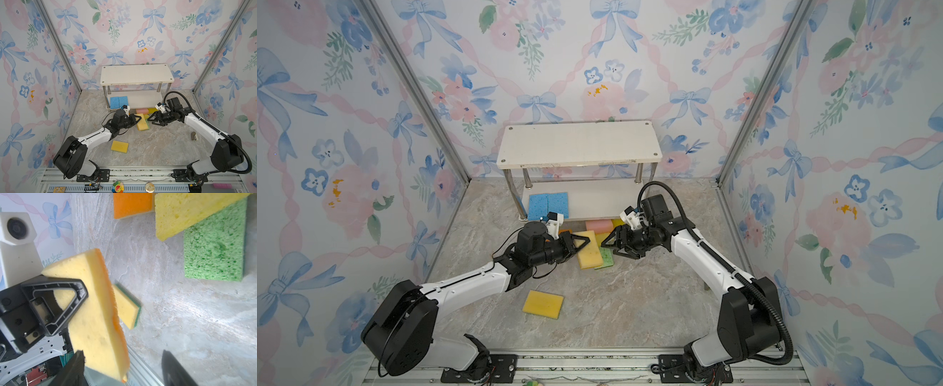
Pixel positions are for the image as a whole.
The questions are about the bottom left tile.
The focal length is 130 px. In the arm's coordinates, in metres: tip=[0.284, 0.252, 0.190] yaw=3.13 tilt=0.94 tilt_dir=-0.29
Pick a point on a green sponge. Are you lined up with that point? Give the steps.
Green sponge: at (214, 245)
Spot straight below the gripper: (215, 299)
Offset right in the image ≈ -0.005 m
Offset up in the image ≈ 0.074 m
Image right, in the arm's axes = (cos(yaw), sin(yaw)) = (cos(3.13), sin(3.13)) = (-1.000, 0.012)
Image up, in the arm's axes = (-sin(yaw), cos(yaw)) = (-0.012, -1.000)
Move = offset right × image right + offset up × image up = -0.005 × (-1.000, 0.012) + 0.074 × (-0.012, -1.000) = (0.004, -0.074) m
Goal = tip + move = (0.284, 0.252) + (0.004, -0.074) = (0.288, 0.178) m
Distance to move = √(0.004² + (-0.074)²) = 0.074 m
Lined up (within 0.02 m)? 0.074 ≥ 0.02, so no
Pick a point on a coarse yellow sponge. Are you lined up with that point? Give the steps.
Coarse yellow sponge: at (210, 197)
Spot straight below the gripper: (215, 299)
Offset right in the image ≈ -0.005 m
Offset up in the image ≈ 0.121 m
Image right, in the arm's axes = (cos(yaw), sin(yaw)) = (cos(3.13), sin(3.13)) = (-1.000, 0.012)
Image up, in the arm's axes = (-sin(yaw), cos(yaw)) = (-0.012, -1.000)
Move = offset right × image right + offset up × image up = -0.005 × (-1.000, 0.012) + 0.121 × (-0.012, -1.000) = (0.004, -0.121) m
Goal = tip + move = (0.284, 0.252) + (0.004, -0.121) = (0.288, 0.131) m
Distance to move = √(0.004² + (-0.121)²) = 0.121 m
Lined up (within 0.02 m)? 0.121 ≥ 0.02, so no
